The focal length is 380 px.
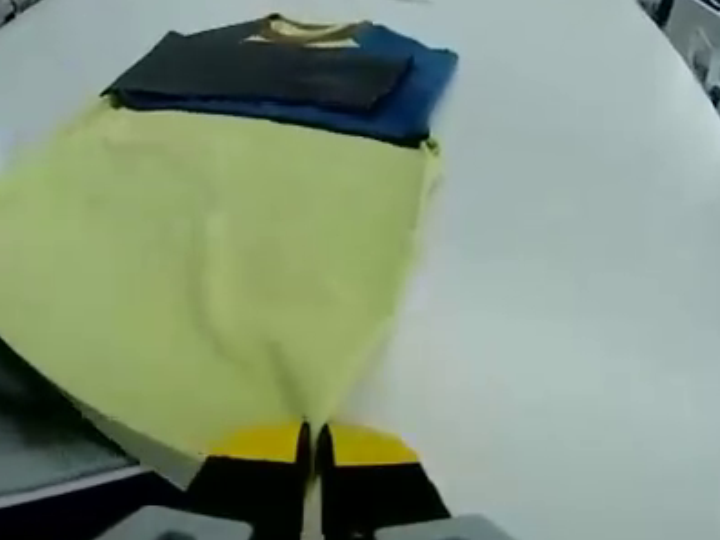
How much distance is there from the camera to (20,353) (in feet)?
0.520

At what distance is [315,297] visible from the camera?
18.8cm

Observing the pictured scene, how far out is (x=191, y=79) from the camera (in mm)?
306

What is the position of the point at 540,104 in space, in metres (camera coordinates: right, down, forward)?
(0.167, -0.142, 0.293)

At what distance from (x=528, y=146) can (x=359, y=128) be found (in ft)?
0.426

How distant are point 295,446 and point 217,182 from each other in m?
0.190

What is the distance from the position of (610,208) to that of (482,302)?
0.134 m

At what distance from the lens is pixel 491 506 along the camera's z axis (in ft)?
0.464

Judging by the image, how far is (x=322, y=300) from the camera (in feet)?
0.612

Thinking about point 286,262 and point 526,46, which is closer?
point 286,262

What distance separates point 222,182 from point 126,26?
0.516 m

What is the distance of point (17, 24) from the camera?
0.770m

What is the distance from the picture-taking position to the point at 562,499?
0.140 metres

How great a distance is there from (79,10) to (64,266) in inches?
37.96

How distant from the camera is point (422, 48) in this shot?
0.330 metres

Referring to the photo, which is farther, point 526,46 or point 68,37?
point 68,37

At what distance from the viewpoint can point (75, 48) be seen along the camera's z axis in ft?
1.445

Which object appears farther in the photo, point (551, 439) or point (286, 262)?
point (286, 262)

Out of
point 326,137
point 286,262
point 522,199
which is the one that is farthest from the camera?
point 326,137

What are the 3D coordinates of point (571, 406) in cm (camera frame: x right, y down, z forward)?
(10.8, 6.9, 16.4)

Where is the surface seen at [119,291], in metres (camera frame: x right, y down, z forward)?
(-0.137, 0.015, 0.189)

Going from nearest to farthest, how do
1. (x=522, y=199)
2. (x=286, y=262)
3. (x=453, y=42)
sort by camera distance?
(x=286, y=262)
(x=522, y=199)
(x=453, y=42)

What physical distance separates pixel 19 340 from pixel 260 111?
0.805 ft
